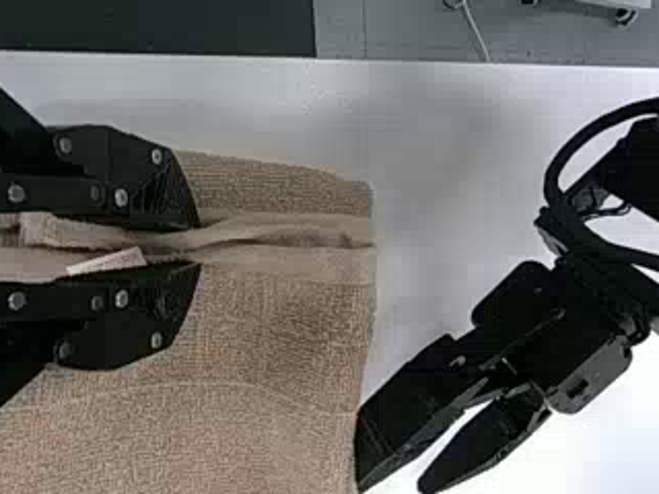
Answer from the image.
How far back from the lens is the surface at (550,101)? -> 32.1 cm.
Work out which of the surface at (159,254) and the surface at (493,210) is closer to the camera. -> The surface at (159,254).
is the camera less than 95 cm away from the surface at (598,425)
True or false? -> True.
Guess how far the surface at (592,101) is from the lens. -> 33.7 cm.
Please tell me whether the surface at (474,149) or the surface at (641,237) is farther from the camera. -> The surface at (641,237).
